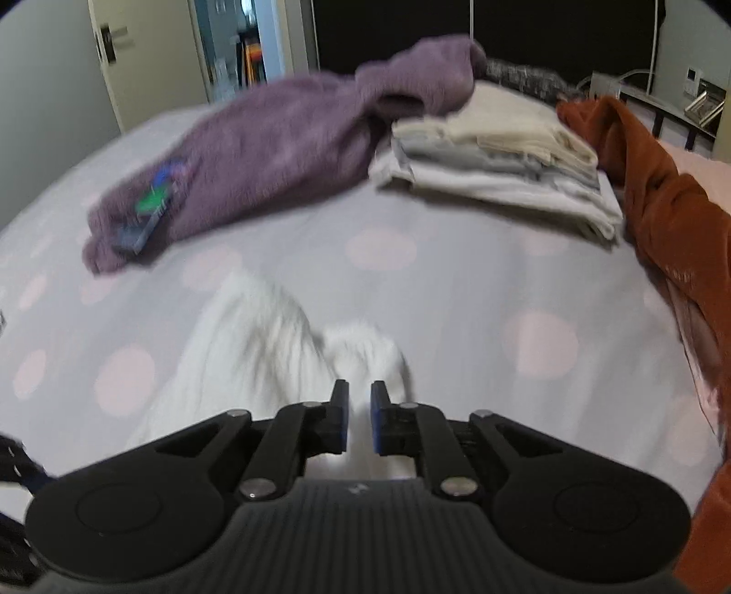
Estimate the extra distance from the camera to the surface at (452, 298) compared with the surface at (479, 405).
about 6.8 centimetres
Estimate the extra distance from the camera to the surface at (523, 186) compared with the surface at (248, 491).
about 27.4 centimetres
Estimate the extra distance from the camera to the surface at (454, 289) compared with the surface at (490, 363).
about 5.3 centimetres
